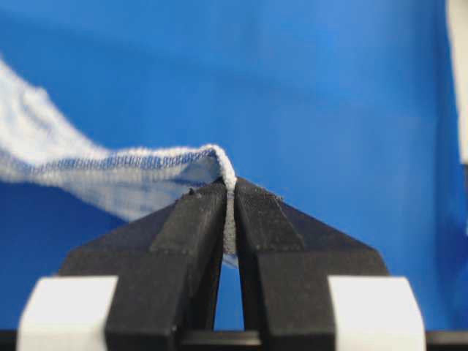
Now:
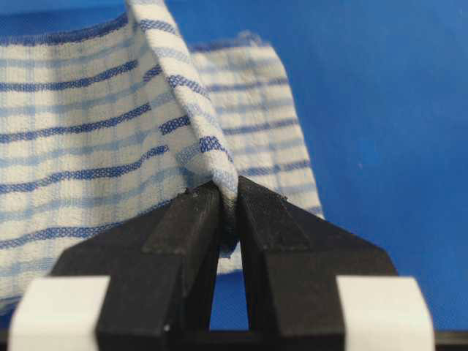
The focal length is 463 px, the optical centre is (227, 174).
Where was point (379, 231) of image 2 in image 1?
hidden
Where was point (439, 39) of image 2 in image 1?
[377, 176]
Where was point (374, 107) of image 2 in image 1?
hidden
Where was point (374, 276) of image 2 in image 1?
on the gripper
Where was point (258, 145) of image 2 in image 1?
hidden
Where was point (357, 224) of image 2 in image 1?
hidden
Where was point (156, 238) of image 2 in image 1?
on the gripper
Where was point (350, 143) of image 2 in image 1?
hidden
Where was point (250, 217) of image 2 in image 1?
on the gripper
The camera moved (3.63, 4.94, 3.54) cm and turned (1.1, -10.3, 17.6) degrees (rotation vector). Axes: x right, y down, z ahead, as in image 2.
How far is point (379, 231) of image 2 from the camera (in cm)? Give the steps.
In image 1: hidden, so can't triangulate
Depth by eye: about 24.5 cm
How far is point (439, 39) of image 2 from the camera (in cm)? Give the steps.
In image 1: (377, 176)
Lens distortion: small
Without the rotation = (377, 176) rotated by (-1.1, 10.3, -17.6) degrees = (469, 123)
Shift in y = 123 - 39 = 84 px
Pixels from centre = 123 - 174 = -51 px
Depth = (focal length * move down - pixels from centre * move ahead) / shift = (463 * 4.94 - (-51) * 3.54) / 84 = (2287.22 - (-180.54)) / 84 = 2467.76 / 84 = 29.4 cm
